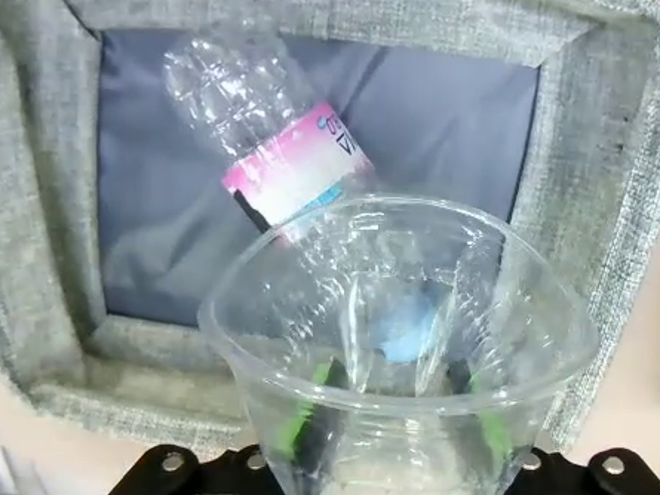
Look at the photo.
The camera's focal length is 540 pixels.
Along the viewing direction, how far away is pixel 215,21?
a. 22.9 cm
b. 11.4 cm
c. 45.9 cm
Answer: a. 22.9 cm
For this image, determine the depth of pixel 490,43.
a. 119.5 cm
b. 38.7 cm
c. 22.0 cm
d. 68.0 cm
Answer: c. 22.0 cm
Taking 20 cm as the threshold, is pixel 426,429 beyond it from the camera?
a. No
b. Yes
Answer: a. No
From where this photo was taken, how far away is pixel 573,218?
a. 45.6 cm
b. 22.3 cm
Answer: b. 22.3 cm
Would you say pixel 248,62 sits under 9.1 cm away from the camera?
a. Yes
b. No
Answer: b. No
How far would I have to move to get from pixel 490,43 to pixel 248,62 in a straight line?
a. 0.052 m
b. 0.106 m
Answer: b. 0.106 m
